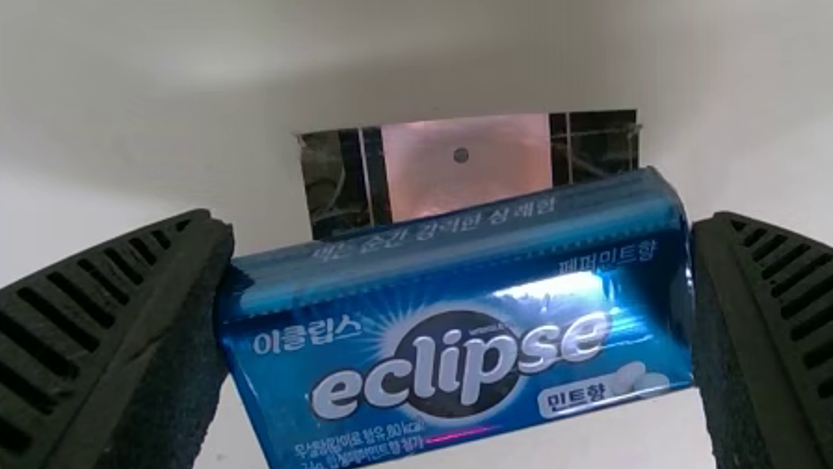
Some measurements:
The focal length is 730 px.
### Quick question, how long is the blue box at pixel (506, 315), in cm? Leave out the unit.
7.4

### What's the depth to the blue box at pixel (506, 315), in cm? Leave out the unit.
11.5

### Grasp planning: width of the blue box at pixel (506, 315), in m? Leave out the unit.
0.037

